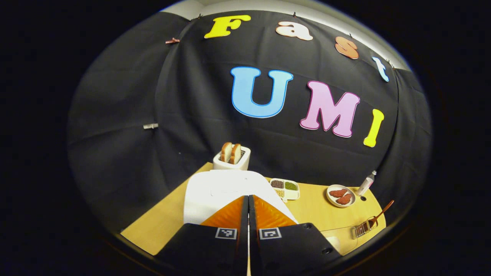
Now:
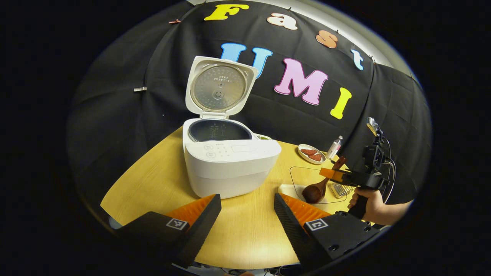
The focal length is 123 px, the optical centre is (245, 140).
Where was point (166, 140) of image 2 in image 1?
[178, 190]
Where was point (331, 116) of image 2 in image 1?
[364, 146]
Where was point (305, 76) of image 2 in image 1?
[335, 103]
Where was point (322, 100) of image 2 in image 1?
[355, 130]
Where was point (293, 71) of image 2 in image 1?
[320, 98]
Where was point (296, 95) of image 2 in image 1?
[326, 128]
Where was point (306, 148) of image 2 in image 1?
[335, 189]
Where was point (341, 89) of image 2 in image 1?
[374, 111]
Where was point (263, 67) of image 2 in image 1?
[284, 97]
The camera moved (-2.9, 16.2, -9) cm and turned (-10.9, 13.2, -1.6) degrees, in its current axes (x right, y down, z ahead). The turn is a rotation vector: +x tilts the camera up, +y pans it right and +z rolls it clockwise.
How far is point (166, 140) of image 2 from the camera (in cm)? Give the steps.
Same point in image 1: (178, 190)
Lens distortion: too large to triangulate
Depth by eye ≈ 49.5 cm
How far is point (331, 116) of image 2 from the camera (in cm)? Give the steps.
Same point in image 1: (364, 146)
Lens distortion: too large to triangulate
Depth by eye ≈ 78.4 cm
